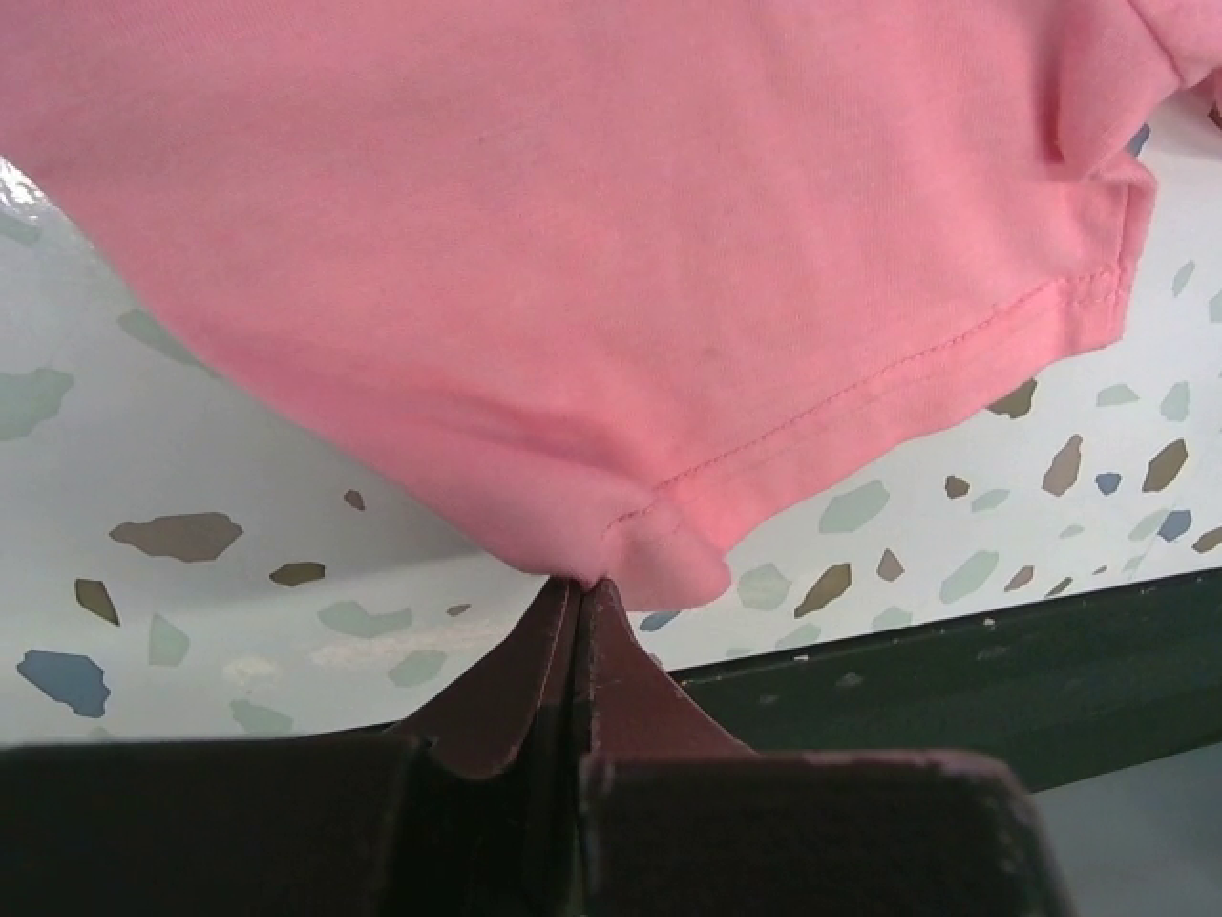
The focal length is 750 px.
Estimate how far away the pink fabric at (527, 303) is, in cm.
14.7
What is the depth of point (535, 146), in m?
0.118
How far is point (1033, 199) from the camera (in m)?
0.146
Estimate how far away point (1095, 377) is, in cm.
18.6
